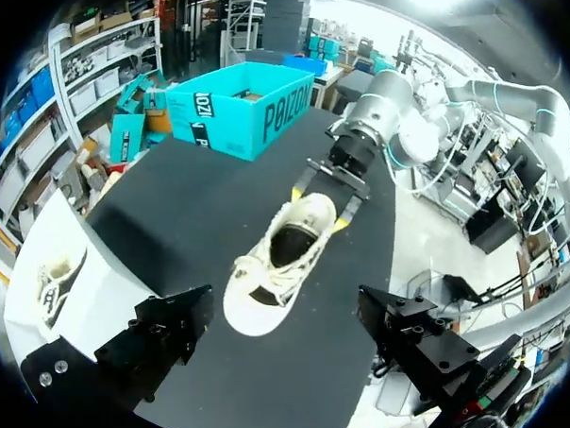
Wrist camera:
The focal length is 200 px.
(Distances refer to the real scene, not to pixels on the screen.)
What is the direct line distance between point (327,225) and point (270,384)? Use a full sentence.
Point (270,384) lies at a distance from point (327,225) of about 27.6 cm.
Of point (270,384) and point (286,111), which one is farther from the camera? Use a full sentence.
Seen from the camera, of point (286,111) and point (270,384) the further one is point (286,111).
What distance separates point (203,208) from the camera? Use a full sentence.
Looking through the camera, point (203,208) is about 37.1 cm away.
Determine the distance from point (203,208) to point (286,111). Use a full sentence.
The distance separating point (203,208) and point (286,111) is roughly 35.6 cm.
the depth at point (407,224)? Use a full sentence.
From where the picture was taken, point (407,224) is about 147.2 cm away.
